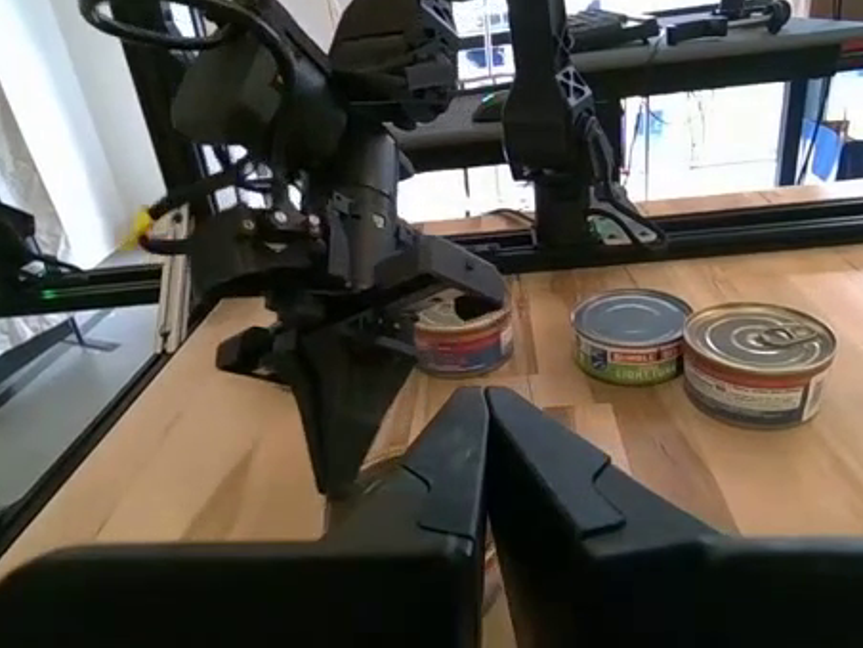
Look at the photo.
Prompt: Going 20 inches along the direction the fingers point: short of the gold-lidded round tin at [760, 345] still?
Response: No

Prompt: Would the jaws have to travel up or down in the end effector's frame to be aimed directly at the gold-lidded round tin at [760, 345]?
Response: Down

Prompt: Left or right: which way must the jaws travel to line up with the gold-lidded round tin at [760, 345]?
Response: Right

